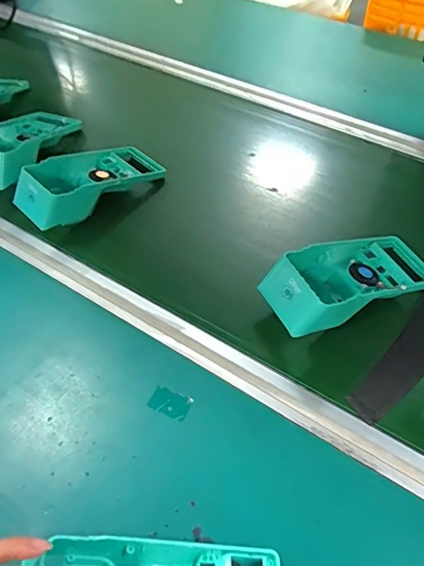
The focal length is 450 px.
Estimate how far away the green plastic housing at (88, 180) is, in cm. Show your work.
Endpoints: (13, 204), (165, 169)
Physical span ≈ 20.8 cm
Span in pixels = √((165 − 13)² + (204 − 169)²) = 156 px
Distance from the camera = focal length × physical span ÷ span in pixels = 450 × 20.8 ÷ 156 = 60.0 cm
